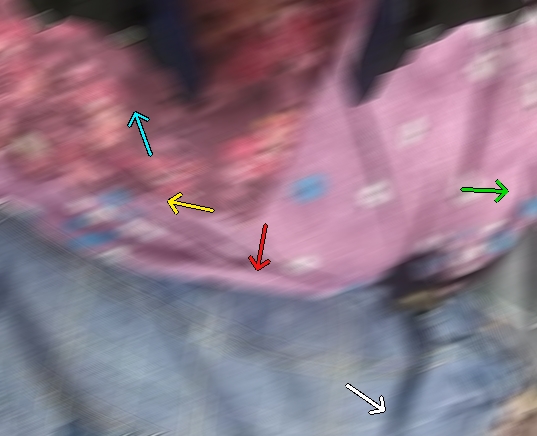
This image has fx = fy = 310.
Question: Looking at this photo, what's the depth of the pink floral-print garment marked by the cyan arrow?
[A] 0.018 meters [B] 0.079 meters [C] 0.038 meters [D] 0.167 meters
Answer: [D]

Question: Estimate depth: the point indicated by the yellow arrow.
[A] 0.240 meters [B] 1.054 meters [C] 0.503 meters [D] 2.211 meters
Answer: [A]

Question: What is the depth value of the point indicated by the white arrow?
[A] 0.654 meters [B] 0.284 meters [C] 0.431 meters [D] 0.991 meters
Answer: [B]

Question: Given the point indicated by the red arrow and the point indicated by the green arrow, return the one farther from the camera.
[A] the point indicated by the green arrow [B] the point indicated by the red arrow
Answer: [B]

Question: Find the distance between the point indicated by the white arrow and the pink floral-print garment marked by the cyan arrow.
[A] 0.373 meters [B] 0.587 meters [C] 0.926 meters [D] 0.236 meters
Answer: [A]

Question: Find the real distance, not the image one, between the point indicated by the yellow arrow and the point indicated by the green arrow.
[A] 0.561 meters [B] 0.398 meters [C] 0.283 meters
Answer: [C]

